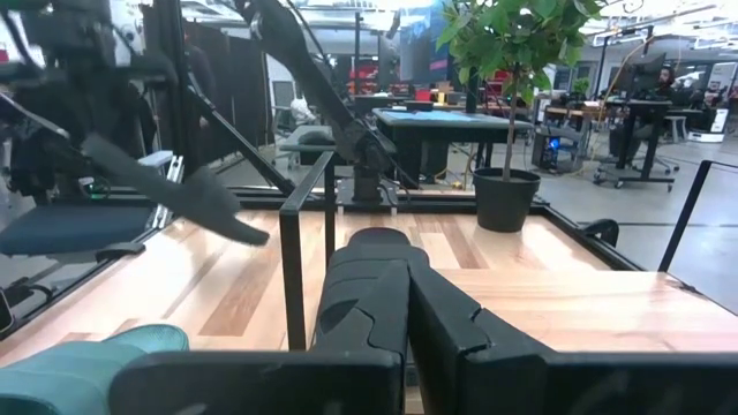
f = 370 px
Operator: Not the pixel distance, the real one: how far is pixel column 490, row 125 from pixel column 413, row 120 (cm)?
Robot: Just about 23.9 cm.
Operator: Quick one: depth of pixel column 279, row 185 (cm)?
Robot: Estimated at 75.4 cm.
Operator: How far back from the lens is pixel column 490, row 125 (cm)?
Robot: Pixel column 490, row 125 sits about 114.6 cm away.
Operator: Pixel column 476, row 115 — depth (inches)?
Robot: I'd say 50.4 in.
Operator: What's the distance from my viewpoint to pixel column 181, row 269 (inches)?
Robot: I'd say 20.3 in.
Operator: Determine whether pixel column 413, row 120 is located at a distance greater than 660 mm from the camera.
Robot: Yes.
